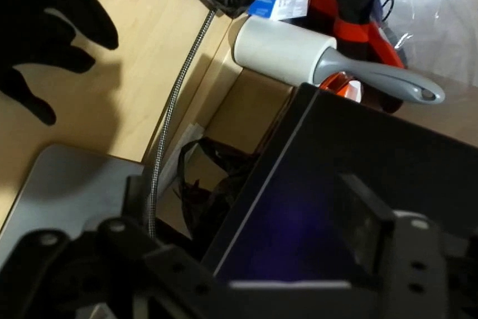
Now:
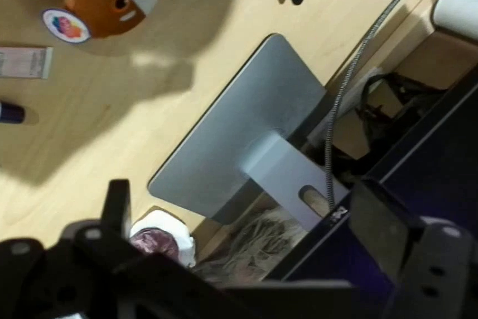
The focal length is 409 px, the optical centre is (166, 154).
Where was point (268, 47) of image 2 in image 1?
[44, 160]
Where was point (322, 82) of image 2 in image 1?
[137, 160]
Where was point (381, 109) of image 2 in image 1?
[199, 185]
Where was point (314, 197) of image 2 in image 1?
hidden
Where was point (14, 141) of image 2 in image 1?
out of view
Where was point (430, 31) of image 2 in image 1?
[238, 70]
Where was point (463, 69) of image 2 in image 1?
[275, 110]
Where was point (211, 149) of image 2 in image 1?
hidden
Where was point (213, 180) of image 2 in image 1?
hidden
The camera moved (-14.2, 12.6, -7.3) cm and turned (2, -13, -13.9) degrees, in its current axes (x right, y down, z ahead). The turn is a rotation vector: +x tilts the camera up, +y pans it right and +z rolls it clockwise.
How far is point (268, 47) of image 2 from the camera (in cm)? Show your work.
Match in image 1: (44, 160)
Lens distortion: small
Corrected for the turn = (44, 160) rotated by (-2, 13, 13.9) degrees = (140, 156)
Parallax in x = 140 - 268 = -128 px
Pixels from centre = 140 - 166 = -26 px
Depth = (focal length * move right - pixels from centre * move ahead) / parallax = (409 * (-14.2) - (-26) * (-7.3)) / (-128) = (-5807.8 - 189.8) / (-128) = -5997.6 / (-128) = 46.9 cm
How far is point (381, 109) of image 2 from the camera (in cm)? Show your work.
Match in image 1: (199, 185)
Lens distortion: small
Corrected for the turn = (199, 185) rotated by (-2, 13, 13.9) degrees = (284, 220)
Parallax in y = 220 - 109 = 111 px
Pixels from centre = 220 - 154 = 66 px
Depth = (focal length * move down - pixels from centre * move ahead) / parallax = (409 * 12.6 - 66 * (-7.3)) / 111 = (5153.4 - (-481.8)) / 111 = 5635.2 / 111 = 50.8 cm
